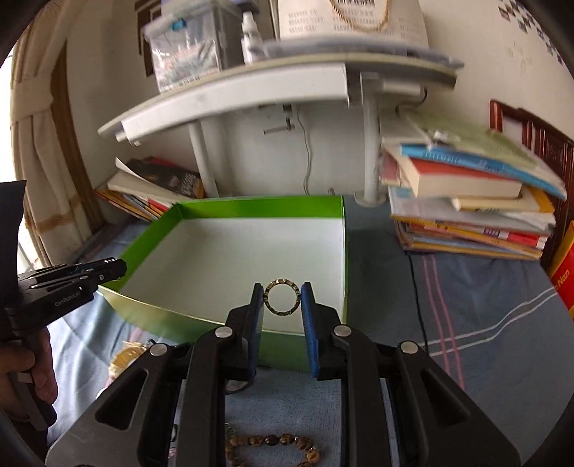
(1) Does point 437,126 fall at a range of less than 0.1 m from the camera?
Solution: no
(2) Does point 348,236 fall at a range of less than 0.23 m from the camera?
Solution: no
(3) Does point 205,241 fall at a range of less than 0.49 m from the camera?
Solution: yes
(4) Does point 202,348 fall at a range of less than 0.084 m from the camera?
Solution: yes
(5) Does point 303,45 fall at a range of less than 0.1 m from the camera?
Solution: no
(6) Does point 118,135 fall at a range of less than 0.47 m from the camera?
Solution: yes
